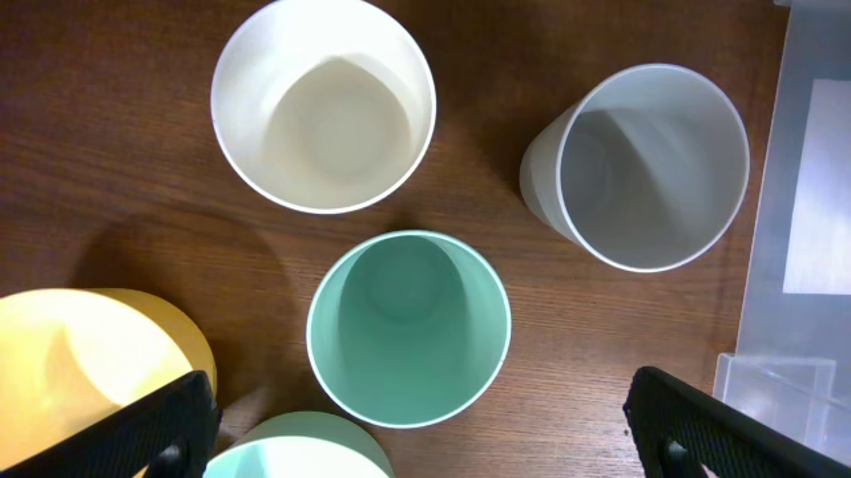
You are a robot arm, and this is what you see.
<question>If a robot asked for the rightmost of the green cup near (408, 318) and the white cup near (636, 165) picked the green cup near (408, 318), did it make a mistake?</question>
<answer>yes</answer>
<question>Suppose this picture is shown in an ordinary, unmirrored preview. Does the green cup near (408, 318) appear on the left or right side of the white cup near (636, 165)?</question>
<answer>left</answer>
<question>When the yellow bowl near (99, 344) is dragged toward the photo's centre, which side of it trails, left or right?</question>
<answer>left</answer>
